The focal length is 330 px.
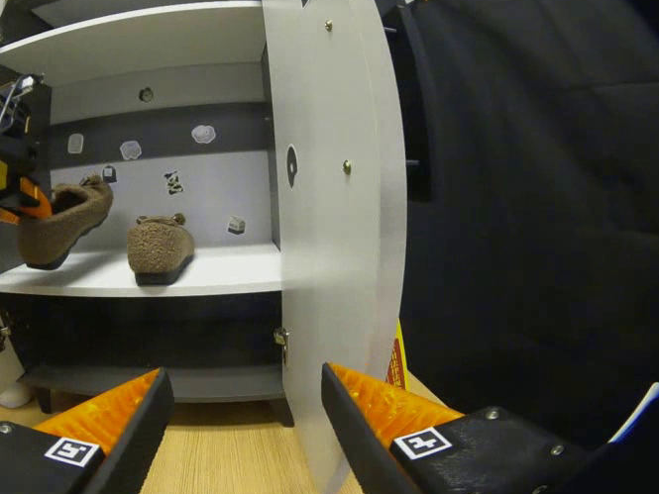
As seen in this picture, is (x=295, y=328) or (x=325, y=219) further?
(x=295, y=328)

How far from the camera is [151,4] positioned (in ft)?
1.349

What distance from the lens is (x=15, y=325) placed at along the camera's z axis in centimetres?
33.4

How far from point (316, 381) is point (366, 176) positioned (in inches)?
8.25

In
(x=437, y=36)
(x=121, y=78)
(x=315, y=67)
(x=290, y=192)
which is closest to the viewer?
(x=315, y=67)

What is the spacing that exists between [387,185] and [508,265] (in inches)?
34.99

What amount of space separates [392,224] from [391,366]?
43.7 centimetres

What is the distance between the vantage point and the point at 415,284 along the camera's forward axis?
1045mm

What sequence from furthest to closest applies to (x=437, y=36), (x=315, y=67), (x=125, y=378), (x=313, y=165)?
(x=437, y=36), (x=125, y=378), (x=313, y=165), (x=315, y=67)

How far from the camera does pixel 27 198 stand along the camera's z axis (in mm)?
246

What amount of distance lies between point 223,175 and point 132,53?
36.8 cm

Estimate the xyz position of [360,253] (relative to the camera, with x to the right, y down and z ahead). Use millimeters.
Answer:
(17, 4, 173)

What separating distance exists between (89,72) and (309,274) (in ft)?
2.273

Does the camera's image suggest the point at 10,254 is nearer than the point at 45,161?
Yes

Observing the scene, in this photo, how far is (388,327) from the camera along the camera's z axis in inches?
6.47

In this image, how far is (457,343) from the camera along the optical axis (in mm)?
1002

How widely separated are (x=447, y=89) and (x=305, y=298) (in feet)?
3.312

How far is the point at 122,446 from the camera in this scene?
0.069m

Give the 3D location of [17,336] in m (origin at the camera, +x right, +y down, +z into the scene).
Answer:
(-0.529, 0.208, 0.333)

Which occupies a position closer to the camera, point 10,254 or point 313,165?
point 313,165

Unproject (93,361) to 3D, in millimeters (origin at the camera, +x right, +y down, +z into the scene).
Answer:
(-399, 253, 416)

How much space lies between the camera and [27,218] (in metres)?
0.269

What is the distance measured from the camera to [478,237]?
3.069ft
